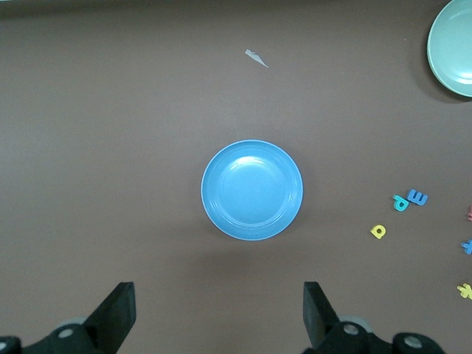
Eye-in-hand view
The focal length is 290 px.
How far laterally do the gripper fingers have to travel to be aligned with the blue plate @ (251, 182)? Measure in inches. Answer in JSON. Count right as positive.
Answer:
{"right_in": 1.4}
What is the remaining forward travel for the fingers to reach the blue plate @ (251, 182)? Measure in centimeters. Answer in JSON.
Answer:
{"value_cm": 41.2}
